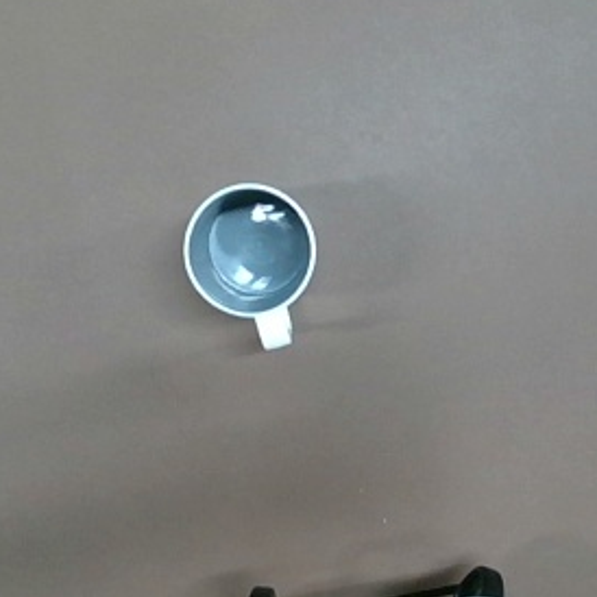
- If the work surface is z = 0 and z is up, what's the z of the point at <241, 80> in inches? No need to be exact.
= 0
